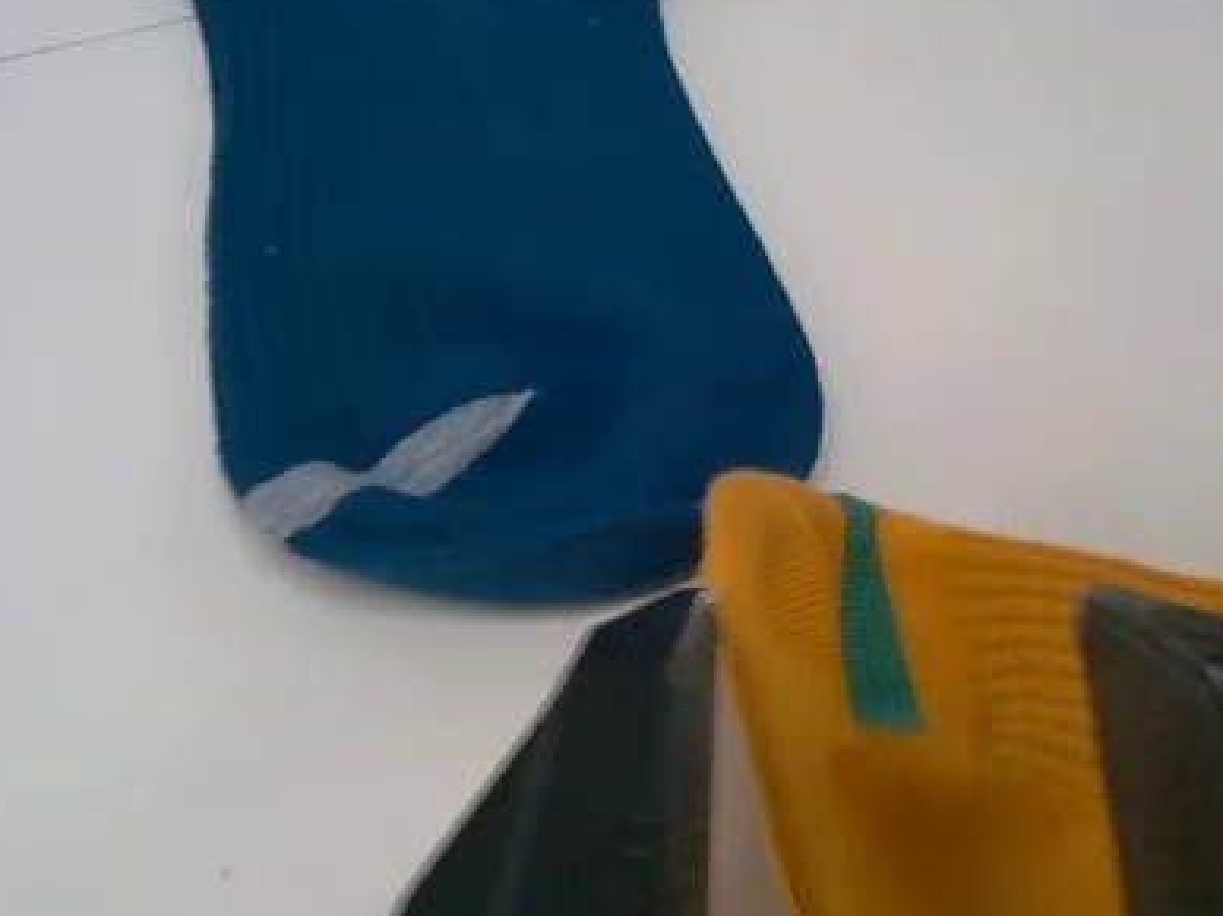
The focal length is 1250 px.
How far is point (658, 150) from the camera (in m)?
0.202
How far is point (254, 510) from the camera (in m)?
0.144
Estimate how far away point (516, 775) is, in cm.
7.2
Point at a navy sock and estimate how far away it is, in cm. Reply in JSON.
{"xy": [507, 326], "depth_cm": 16.8}
